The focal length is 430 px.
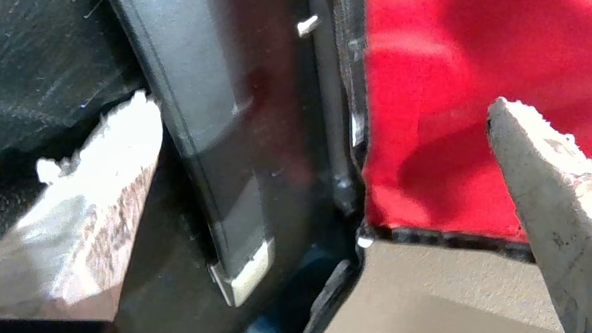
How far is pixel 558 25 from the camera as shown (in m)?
0.206

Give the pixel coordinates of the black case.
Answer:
(182, 66)

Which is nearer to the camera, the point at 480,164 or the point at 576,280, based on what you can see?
the point at 576,280

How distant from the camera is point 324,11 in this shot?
0.206 m

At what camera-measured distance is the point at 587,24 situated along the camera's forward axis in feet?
0.656

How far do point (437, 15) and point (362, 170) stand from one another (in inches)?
4.50

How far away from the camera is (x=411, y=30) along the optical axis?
0.771 ft

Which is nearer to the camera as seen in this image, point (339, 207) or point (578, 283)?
point (578, 283)

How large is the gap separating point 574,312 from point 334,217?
19.4cm

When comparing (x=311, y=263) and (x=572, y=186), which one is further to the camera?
(x=311, y=263)

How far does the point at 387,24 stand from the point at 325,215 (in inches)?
4.56

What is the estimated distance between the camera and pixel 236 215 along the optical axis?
6.78 inches

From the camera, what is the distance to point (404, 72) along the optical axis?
0.824ft

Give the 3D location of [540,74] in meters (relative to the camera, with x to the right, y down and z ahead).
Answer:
(0.126, -0.047, 0.222)

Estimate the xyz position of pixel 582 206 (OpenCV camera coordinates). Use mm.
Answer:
(54, 7, 82)

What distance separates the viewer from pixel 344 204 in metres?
0.287

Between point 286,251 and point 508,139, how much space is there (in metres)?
0.137

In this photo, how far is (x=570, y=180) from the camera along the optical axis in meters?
0.087
